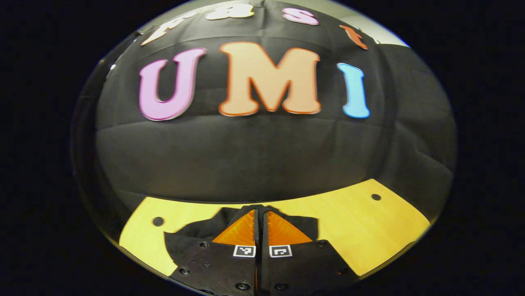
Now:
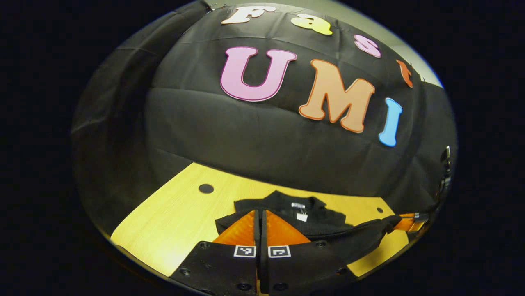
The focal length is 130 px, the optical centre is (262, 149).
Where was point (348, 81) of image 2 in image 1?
[278, 54]
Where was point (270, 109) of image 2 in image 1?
[192, 121]
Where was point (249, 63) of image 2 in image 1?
[160, 77]
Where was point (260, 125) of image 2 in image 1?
[185, 142]
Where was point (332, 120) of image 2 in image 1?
[271, 108]
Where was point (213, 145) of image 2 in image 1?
[155, 174]
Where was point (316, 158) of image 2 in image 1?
[268, 161]
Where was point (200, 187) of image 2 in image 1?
[153, 221]
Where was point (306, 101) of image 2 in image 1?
[227, 96]
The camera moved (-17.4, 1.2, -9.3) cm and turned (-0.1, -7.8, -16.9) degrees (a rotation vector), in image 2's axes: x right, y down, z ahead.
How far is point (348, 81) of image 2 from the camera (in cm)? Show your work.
Same point in image 1: (278, 54)
Lens distortion: too large to triangulate
Estimated depth: about 40.3 cm
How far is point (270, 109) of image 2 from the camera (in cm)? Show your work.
Same point in image 1: (192, 121)
Lens distortion: too large to triangulate
Estimated depth: about 47.3 cm
